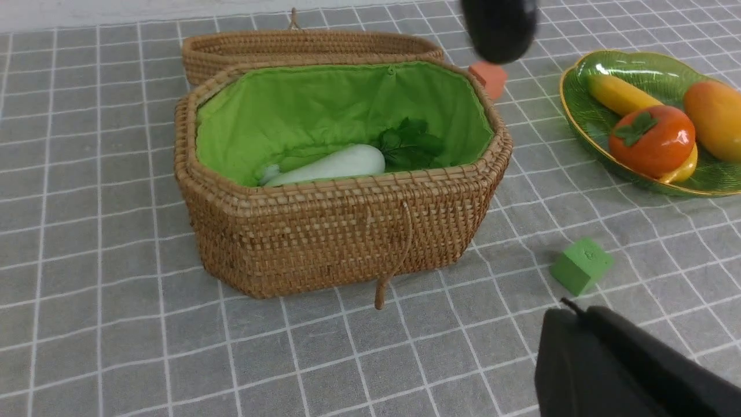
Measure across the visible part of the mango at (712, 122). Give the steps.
True size ≈ 9.1 cm
Edges: (712, 80), (712, 154)
Size in pixels = 154 - 80 = 74 px
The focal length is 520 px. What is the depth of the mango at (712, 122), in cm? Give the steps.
Distance = focal length × true size / size in pixels = 520 × 9.1 / 74 = 63.9 cm
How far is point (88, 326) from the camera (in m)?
0.430
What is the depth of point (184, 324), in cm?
44.1
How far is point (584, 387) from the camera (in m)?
0.088
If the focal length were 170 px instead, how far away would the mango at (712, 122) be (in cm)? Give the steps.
Distance = focal length × true size / size in pixels = 170 × 9.1 / 74 = 20.9 cm
